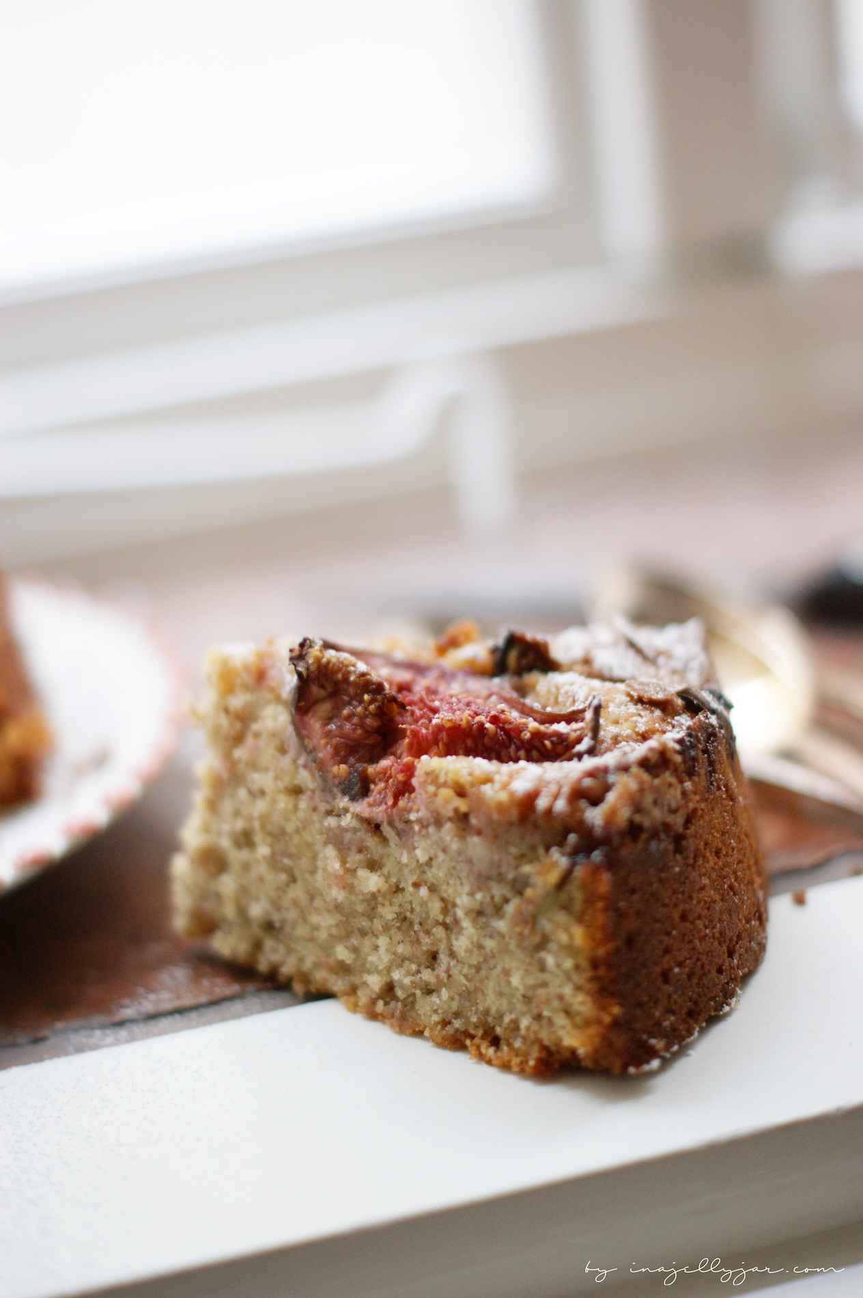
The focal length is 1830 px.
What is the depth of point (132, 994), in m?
0.344
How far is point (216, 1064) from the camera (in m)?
0.317
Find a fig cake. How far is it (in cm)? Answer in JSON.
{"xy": [484, 839], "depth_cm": 30.2}
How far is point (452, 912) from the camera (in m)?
0.314
